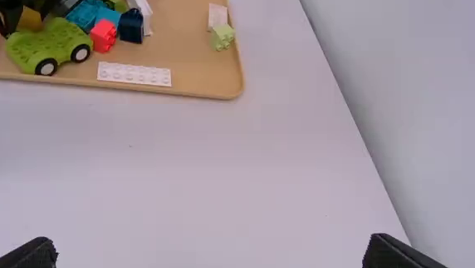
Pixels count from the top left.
what's the side-to-side gap from the fingers to the green car
Report lengths in cm. Positive means left. 21.1
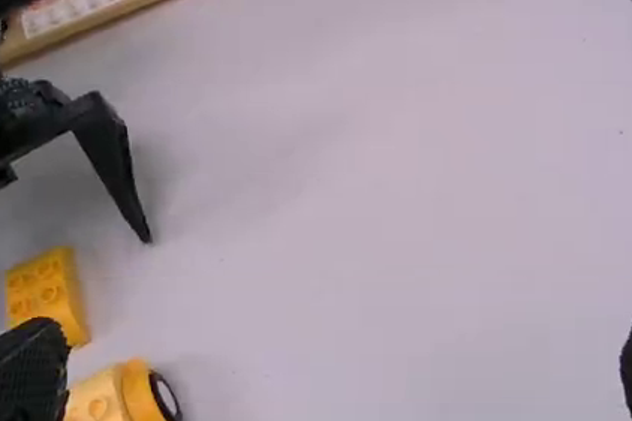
what's the side-to-side gap from the fingers to the yellow block located at x=41, y=283
Report lengths in cm. Positive means left. 16.4
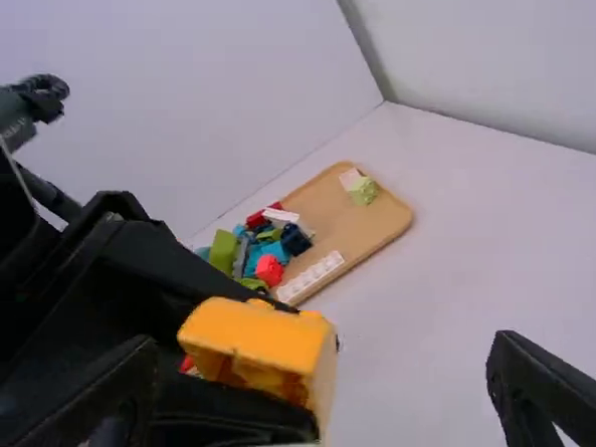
what's the side-to-side gap from the fingers to the yellow block
Report lengths in cm. Count left as positive. 1.6
